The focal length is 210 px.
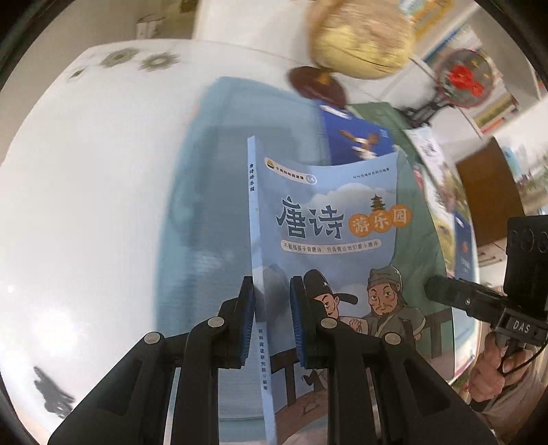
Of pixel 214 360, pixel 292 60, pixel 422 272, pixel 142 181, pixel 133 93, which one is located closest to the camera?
pixel 214 360

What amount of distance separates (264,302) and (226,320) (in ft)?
0.093

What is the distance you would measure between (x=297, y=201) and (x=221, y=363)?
131 mm

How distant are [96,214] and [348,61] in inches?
15.12

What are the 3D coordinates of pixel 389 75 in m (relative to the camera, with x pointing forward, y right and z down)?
(0.236, 0.193, -0.251)

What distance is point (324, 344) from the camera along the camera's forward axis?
69mm

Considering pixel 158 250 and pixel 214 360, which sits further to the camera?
pixel 158 250

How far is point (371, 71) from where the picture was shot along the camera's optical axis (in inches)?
9.01

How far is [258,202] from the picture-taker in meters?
0.130

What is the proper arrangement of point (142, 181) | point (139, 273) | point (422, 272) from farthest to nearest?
point (142, 181) → point (139, 273) → point (422, 272)

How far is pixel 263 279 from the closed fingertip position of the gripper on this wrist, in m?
0.025

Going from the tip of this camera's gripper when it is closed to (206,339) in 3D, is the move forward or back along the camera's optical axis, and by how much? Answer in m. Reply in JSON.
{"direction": "back", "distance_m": 0.064}

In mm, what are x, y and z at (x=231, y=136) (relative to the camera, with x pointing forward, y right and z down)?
(239, -50, -113)

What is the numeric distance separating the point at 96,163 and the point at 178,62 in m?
0.251

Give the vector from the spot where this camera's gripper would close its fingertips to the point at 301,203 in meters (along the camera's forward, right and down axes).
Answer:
(0.039, 0.024, -0.055)

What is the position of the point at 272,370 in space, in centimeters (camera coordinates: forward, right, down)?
(9.6, 0.0, 7.8)

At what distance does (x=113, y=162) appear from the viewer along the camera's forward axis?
0.613 feet

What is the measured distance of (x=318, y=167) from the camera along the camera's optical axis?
0.618 feet

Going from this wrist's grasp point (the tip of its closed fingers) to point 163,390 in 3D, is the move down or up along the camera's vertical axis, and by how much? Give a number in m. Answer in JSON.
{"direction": "down", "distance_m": 0.019}

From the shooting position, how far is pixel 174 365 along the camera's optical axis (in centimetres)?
6.2

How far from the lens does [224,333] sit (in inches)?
2.91

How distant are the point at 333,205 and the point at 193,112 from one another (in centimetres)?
22.0

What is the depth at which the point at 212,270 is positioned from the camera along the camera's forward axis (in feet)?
0.603

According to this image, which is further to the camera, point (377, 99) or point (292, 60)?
point (377, 99)

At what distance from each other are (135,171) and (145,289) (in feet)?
0.420

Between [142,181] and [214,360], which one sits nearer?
[214,360]

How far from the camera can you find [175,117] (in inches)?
9.09
